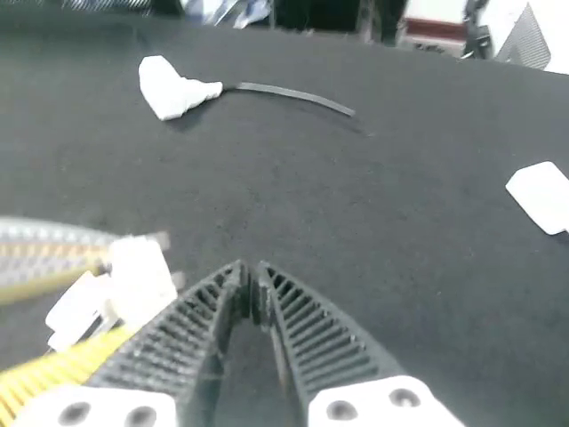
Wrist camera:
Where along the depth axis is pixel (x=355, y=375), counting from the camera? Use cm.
8.5 centimeters

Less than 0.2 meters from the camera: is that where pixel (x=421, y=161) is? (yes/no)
no

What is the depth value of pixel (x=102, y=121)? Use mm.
327 millimeters

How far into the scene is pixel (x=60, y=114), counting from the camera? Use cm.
33.3 centimeters

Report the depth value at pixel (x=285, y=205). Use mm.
283 millimeters

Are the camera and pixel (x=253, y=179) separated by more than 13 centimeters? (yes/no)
yes

